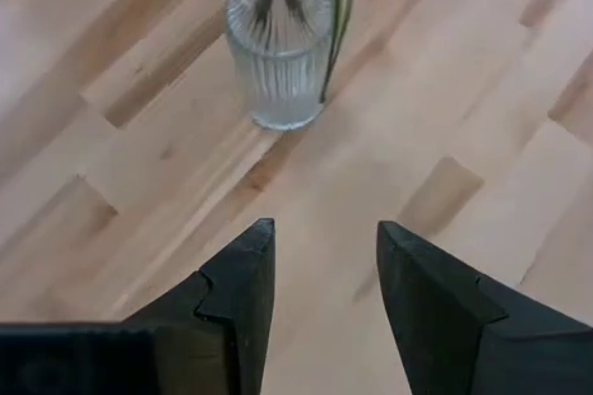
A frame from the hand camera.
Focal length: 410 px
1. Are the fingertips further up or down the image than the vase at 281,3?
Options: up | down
down
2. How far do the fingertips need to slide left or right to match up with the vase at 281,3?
Left 16 millimeters
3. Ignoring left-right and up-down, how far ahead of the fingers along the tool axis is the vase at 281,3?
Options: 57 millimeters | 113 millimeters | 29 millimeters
113 millimeters
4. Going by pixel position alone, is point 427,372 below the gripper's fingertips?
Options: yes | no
yes
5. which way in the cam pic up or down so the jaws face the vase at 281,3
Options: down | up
up
